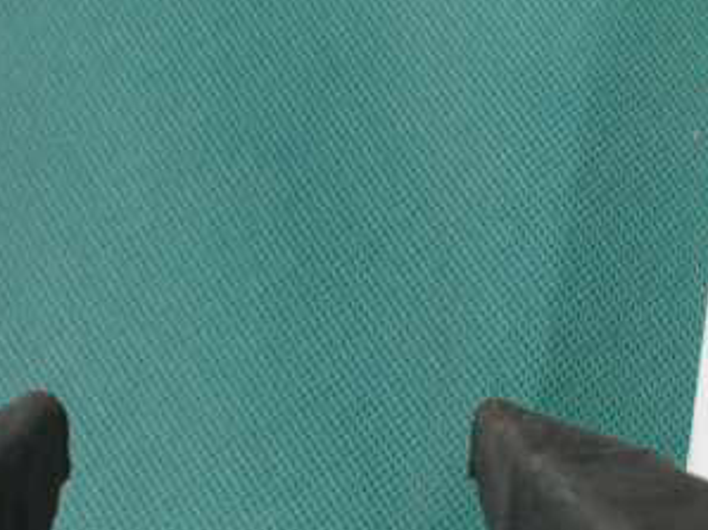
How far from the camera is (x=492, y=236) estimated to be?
0.260 m

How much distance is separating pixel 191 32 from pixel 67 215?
3.9 cm

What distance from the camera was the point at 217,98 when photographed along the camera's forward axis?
263 millimetres

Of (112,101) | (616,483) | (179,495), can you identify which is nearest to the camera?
(616,483)

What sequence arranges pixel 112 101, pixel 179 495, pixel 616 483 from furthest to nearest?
pixel 112 101, pixel 179 495, pixel 616 483

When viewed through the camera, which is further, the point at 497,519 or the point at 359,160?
the point at 359,160

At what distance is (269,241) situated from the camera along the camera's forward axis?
25.5 centimetres

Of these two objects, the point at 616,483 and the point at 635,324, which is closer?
the point at 616,483

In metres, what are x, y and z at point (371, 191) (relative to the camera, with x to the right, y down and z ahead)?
(0.003, -0.012, 0.260)

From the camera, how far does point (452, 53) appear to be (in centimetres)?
27.1

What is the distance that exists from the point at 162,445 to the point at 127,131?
5.4cm

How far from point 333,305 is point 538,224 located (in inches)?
1.48

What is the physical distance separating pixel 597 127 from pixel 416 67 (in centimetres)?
3.3

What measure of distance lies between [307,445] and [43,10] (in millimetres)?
88

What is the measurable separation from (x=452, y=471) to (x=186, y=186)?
6.4cm

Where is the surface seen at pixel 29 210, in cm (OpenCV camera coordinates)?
(-5.3, -0.9, 25.2)

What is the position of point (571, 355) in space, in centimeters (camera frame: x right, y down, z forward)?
(3.6, 1.5, 25.4)

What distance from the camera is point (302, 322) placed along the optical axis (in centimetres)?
25.1

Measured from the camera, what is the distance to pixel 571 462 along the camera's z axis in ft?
0.420

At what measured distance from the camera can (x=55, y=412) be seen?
0.151m

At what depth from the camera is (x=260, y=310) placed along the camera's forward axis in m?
0.251

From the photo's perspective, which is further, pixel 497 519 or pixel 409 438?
pixel 409 438

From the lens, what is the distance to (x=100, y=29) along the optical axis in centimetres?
26.5
